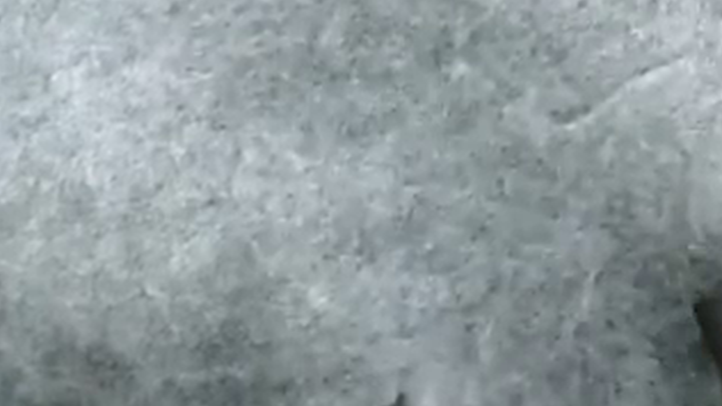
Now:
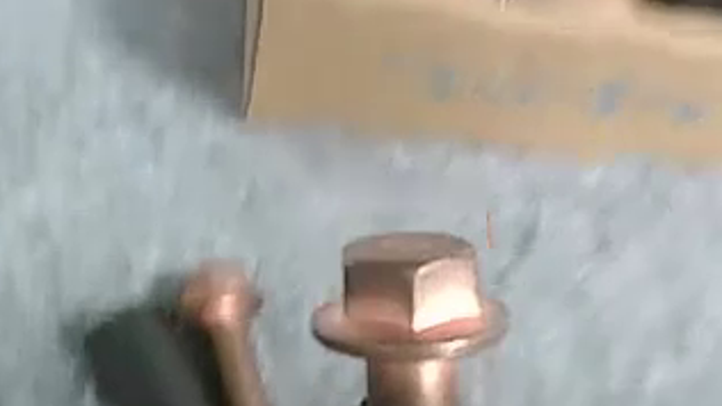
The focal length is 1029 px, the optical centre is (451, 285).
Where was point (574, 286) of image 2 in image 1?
out of view
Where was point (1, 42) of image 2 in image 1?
out of view
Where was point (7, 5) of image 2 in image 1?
out of view
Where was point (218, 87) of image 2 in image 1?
out of view
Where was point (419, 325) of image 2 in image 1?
moved
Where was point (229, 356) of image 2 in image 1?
out of view
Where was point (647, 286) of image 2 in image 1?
out of view
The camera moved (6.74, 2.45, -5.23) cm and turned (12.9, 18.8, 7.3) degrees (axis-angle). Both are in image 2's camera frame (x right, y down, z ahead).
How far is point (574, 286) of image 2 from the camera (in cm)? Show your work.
In image 1: out of view, so can't triangulate
Depth by eye ≈ 25.5 cm
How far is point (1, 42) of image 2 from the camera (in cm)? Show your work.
In image 1: out of view, so can't triangulate
Depth by eye ≈ 24.9 cm
